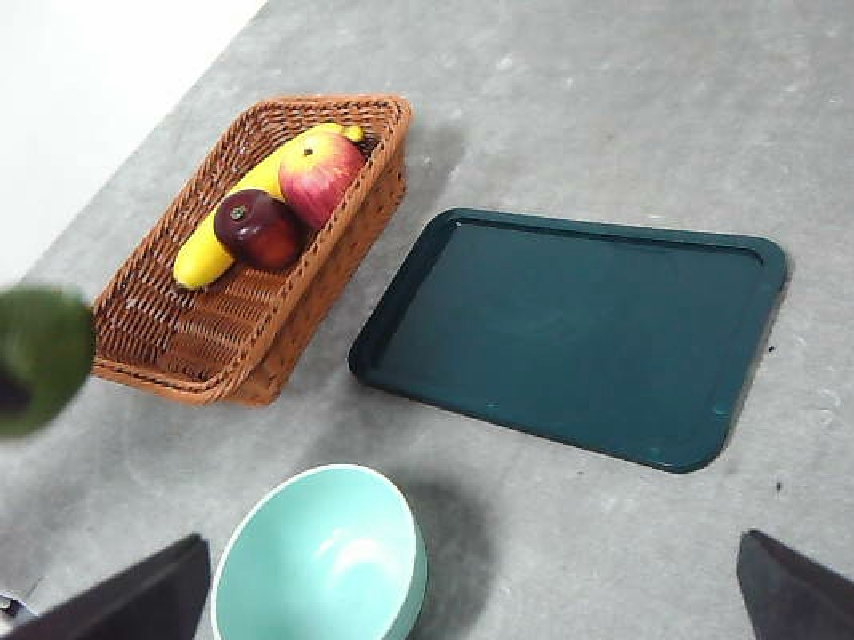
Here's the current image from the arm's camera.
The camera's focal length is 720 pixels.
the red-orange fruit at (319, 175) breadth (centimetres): 6.8
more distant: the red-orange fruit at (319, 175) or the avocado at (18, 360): red-orange fruit
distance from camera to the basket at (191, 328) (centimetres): 59.8
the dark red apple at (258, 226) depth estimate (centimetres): 54.8
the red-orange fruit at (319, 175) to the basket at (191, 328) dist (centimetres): 17.0
